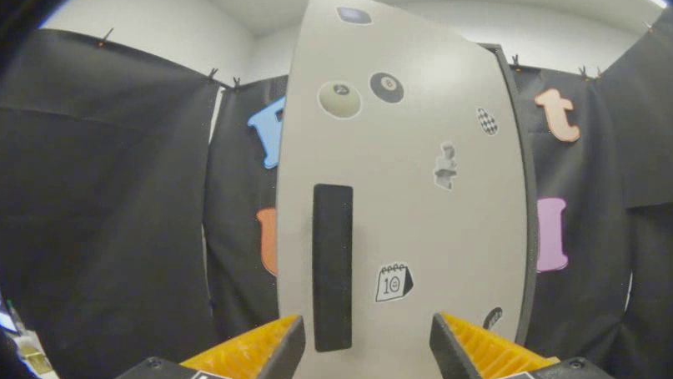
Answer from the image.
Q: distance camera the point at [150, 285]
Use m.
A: Around 0.798 meters
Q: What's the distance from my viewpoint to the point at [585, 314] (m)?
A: Around 0.597 meters
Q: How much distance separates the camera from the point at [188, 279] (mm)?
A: Around 933 millimeters
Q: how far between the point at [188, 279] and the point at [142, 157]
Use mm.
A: Around 586 millimeters
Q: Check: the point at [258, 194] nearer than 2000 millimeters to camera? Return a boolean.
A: True
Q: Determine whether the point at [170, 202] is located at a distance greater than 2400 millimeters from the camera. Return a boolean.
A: False
